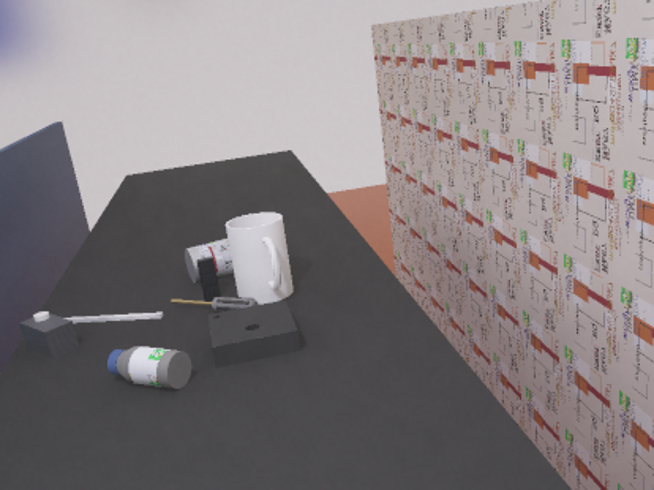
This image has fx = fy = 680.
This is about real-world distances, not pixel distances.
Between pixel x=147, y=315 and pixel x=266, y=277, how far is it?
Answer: 18.0 cm
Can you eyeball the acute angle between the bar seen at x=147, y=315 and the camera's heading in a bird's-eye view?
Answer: 78 degrees
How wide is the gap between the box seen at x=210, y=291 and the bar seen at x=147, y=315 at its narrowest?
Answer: 6.7 cm
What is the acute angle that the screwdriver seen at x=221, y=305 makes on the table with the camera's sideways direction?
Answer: 26 degrees
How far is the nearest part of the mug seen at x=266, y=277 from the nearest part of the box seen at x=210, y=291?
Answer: 2.8 cm
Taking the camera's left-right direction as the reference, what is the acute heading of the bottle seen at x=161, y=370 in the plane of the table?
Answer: 26 degrees
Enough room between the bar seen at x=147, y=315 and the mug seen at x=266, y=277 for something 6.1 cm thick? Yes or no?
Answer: yes
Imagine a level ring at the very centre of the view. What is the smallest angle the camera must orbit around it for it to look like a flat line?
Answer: 17 degrees
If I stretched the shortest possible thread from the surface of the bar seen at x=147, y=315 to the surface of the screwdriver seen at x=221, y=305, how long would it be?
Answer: 2.6 cm
